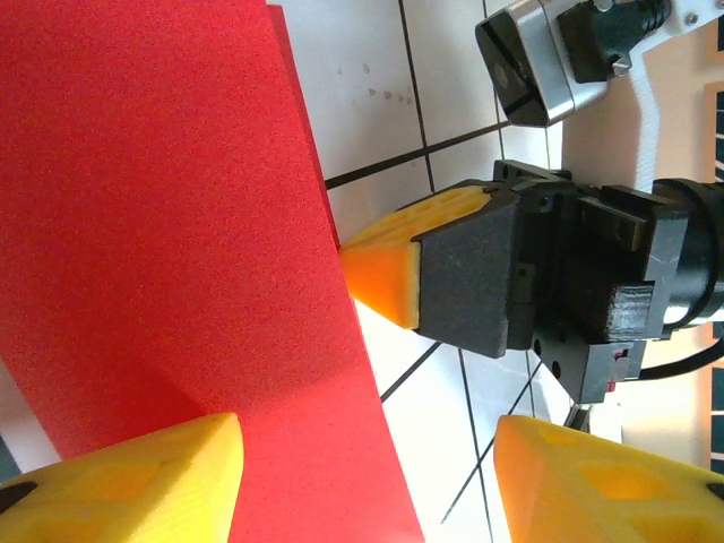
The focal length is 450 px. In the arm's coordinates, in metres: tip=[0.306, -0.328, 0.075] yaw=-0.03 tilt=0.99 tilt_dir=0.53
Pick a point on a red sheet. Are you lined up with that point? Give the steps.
Red sheet: at (174, 293)
Going straight down, the gripper lands at: (197, 389)
Gap right in the image ≈ -0.007 m
Gap up in the image ≈ 0.029 m
Image right, in the arm's axes = (cos(yaw), sin(yaw)) = (cos(-0.03), sin(-0.03)) = (1.000, -0.030)
Image up, in the arm's axes = (-sin(yaw), cos(yaw)) = (0.030, 1.000)
Move = gap right × image right + gap up × image up = -0.007 × (1.000, -0.030) + 0.029 × (0.030, 1.000) = (-0.006, 0.029) m
New position = tip + move = (0.306, -0.328) + (-0.006, 0.029) = (0.300, -0.299) m
Length of the move = √((-0.006)² + 0.029²) = 0.030 m
Lined up (within 0.02 m)? 0.030 ≥ 0.02, so no
